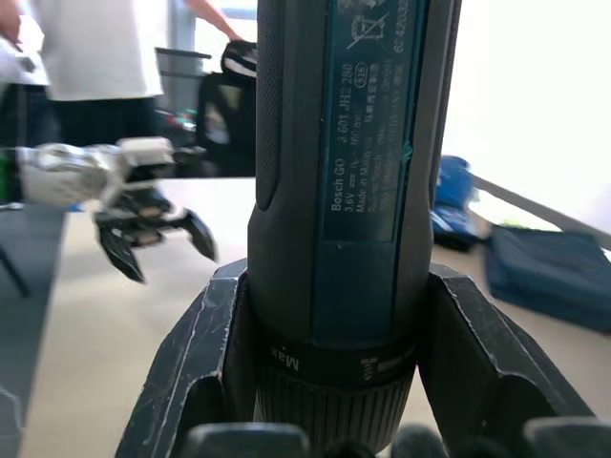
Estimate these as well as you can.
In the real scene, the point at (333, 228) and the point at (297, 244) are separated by 0.007 meters, point to point.
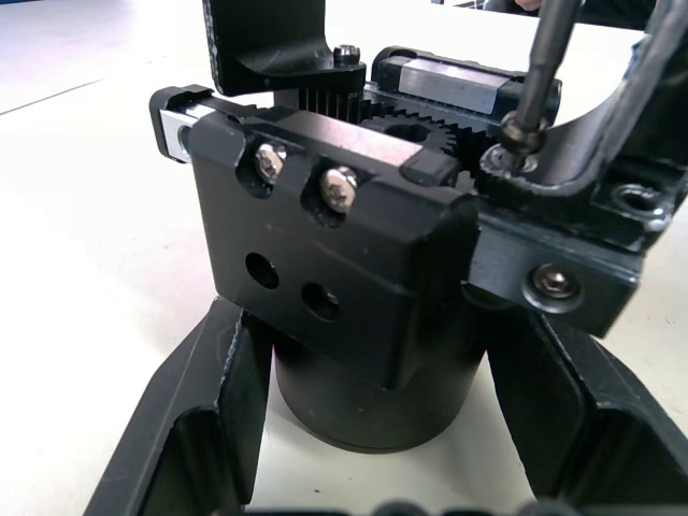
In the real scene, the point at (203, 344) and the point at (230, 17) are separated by 0.050 meters, point to point.
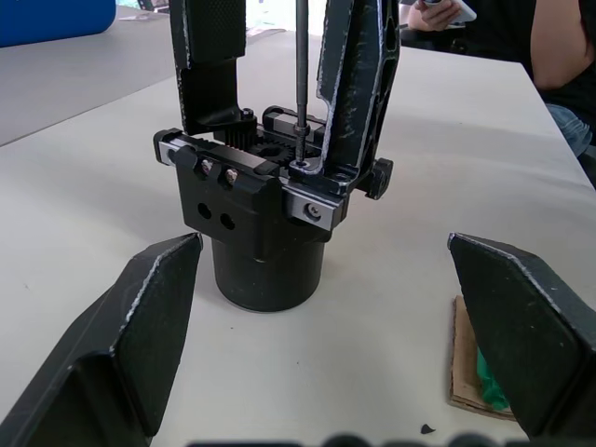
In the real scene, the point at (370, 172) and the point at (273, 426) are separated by 0.087 meters, point to point.
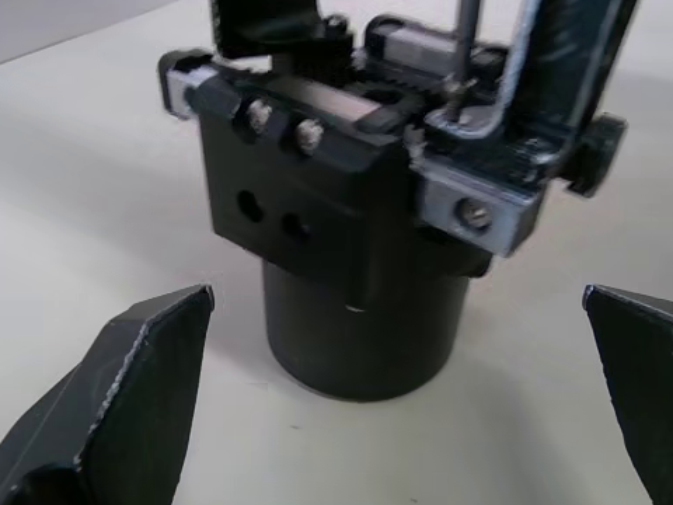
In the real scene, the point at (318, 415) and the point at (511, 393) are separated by 0.045 meters, point to point.
